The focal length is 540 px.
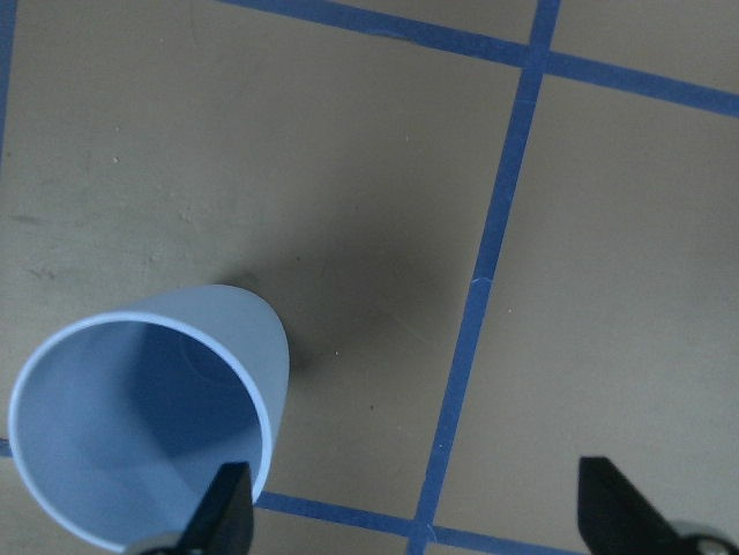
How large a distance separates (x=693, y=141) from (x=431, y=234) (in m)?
0.125

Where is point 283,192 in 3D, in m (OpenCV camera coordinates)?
(-0.041, -0.039, 0.248)

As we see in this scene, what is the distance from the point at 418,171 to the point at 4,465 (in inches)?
10.18

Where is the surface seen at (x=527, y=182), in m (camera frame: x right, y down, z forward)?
(0.071, -0.044, 0.246)

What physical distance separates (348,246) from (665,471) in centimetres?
19.6

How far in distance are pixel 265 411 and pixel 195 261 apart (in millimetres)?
120

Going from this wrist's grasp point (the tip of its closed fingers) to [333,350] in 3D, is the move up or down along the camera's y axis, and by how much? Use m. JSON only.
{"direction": "up", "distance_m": 0.022}

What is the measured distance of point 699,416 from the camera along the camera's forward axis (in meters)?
0.265

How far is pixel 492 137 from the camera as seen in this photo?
243 millimetres

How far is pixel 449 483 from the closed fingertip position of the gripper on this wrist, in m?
0.125

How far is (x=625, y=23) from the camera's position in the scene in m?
0.234

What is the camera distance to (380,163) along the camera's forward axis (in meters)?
0.246

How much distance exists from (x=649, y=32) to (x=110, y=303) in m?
0.276

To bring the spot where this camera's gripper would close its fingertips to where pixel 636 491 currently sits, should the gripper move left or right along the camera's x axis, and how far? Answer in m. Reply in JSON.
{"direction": "right", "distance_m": 0.050}

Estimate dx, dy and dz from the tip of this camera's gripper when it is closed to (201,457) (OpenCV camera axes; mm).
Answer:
(-80, 14, 55)

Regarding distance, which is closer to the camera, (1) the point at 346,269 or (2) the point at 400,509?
(1) the point at 346,269

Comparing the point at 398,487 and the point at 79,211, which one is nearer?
the point at 79,211

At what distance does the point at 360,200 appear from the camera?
9.79 inches

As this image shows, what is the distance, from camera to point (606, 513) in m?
0.128

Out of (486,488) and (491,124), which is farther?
(486,488)

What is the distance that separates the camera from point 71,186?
0.817 ft

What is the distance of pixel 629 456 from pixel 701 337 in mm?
68

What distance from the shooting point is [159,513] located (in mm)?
180

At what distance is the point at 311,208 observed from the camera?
9.82 inches

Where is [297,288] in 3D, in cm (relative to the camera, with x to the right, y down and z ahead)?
(-3.6, 0.5, 25.6)
